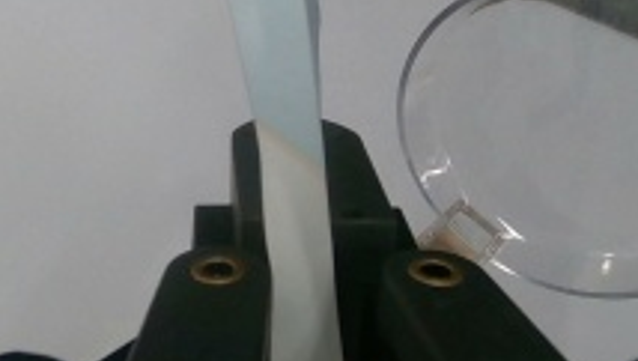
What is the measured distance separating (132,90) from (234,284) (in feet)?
0.82

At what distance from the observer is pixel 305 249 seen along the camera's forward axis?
88mm

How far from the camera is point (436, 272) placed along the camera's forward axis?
0.08 m

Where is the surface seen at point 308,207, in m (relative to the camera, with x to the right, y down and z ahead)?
(-0.002, 0.004, 0.090)

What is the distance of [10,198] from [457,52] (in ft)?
0.67

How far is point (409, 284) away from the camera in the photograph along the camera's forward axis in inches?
3.03

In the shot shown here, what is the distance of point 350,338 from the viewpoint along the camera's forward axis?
0.09 meters

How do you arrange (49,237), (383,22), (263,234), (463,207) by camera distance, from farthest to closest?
(383,22)
(49,237)
(463,207)
(263,234)

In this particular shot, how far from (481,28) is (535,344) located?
9.6 cm

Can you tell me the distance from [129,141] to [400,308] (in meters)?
0.24

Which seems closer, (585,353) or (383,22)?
(585,353)

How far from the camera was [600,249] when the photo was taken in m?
0.17

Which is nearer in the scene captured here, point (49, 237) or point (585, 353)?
point (49, 237)

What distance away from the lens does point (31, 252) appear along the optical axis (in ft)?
0.85

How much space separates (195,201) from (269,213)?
0.664ft

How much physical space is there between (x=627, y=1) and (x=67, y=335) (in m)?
0.22

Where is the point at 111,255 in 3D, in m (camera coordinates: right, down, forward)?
(-0.088, 0.032, 0.266)

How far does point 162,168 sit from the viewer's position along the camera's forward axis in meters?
0.29

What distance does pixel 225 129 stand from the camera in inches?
12.07

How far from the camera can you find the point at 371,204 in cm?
9.3

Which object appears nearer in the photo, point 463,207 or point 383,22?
point 463,207

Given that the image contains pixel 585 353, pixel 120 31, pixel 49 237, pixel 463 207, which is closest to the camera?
pixel 463 207

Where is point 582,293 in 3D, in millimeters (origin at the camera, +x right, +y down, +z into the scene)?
(63, 27, 163)
